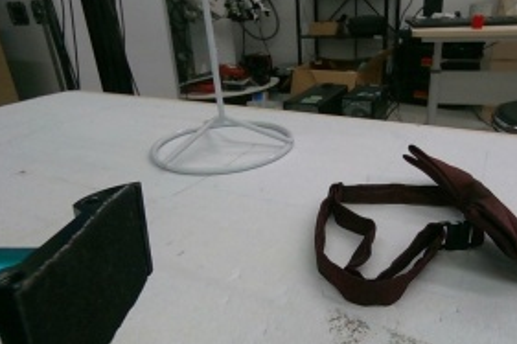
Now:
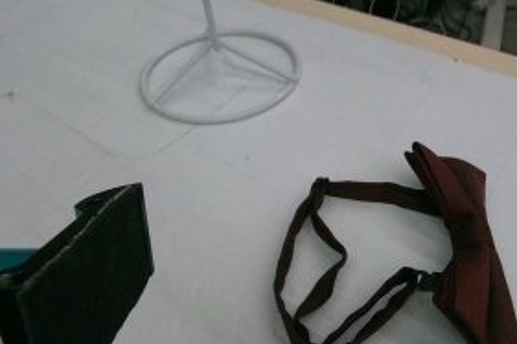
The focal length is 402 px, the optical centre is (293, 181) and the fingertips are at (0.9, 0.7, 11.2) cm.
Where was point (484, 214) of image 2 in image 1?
[481, 183]
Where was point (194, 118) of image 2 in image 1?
[206, 170]
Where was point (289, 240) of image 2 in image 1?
[320, 224]
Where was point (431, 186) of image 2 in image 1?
[433, 170]
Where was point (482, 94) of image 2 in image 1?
[448, 140]
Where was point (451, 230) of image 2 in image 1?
[459, 202]
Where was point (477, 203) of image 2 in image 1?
[473, 180]
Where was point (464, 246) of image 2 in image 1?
[474, 199]
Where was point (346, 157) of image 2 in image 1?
[351, 180]
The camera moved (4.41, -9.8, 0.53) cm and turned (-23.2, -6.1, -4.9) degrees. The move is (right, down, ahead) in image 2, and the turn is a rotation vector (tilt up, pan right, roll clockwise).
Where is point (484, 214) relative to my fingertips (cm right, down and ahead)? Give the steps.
Same point in image 1: (481, 183)
Lens distortion: small
Without the rotation = (481, 183) rotated by (23.2, 6.1, 4.9) degrees = (561, 27)
Shift in y = 27 - 214 = -187 px
Pixels from centre = 27 - 181 = -154 px
Depth = (focal length · move down - pixels from centre · move ahead) / shift = (402 · (-9.8) - (-154) · 0.53) / (-187) = (-3939.6 - (-81.62)) / (-187) = -3857.98 / (-187) = 20.6 cm
Right of the camera = (x - centre x) · depth / focal length = (484 - 293) · 20.6 / 402 = 9.8 cm
Down from the camera = (y - centre y) · depth / focal length = (214 - 181) · 20.6 / 402 = 1.7 cm
Offset = (right, down, depth) - fingertips = (9.8, 1.7, 20.6) - (0.9, 0.7, 11.2) = (8.9, 1.0, 9.4) cm
Would the fingertips close on that exact spot? no
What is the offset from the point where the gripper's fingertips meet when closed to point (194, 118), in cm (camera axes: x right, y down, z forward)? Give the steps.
Same point in image 1: (206, 170)
Lens distortion: small
Without the rotation = (206, 170) rotated by (23.2, 6.1, 4.9) degrees = (253, -9)
Shift in y = -9 - 118 = -127 px
Pixels from centre = -9 - 181 = -190 px
Depth = (focal length · move down - pixels from centre · move ahead) / shift = (402 · (-9.8) - (-190) · 0.53) / (-127) = (-3939.6 - (-100.7)) / (-127) = -3838.9 / (-127) = 30.2 cm
Right of the camera = (x - centre x) · depth / focal length = (194 - 293) · 30.2 / 402 = -7.4 cm
Down from the camera = (y - centre y) · depth / focal length = (118 - 181) · 30.2 / 402 = -4.7 cm
Offset = (right, down, depth) - fingertips = (-7.4, -4.7, 30.2) - (0.9, 0.7, 11.2) = (-8.3, -5.4, 19.0) cm
Would the fingertips close on that exact spot? no
